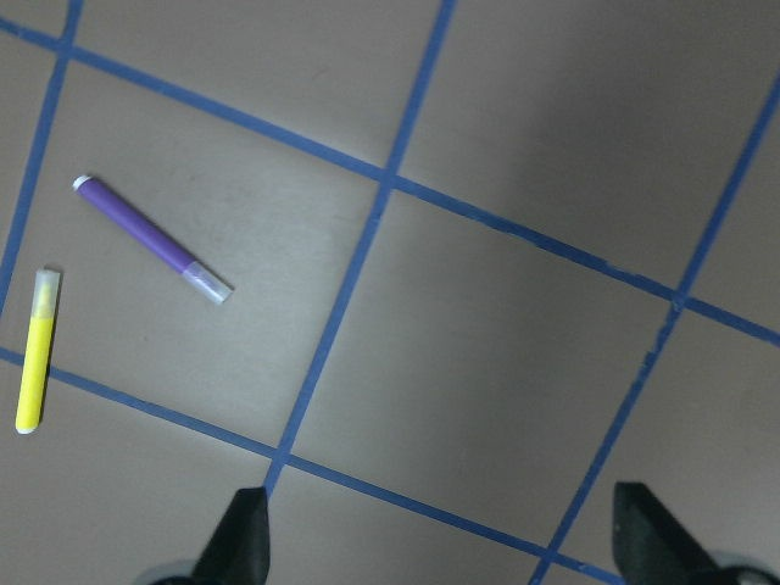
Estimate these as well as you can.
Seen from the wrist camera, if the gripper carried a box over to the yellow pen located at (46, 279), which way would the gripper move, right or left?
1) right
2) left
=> 2) left
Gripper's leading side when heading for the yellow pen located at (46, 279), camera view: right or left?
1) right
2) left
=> 2) left
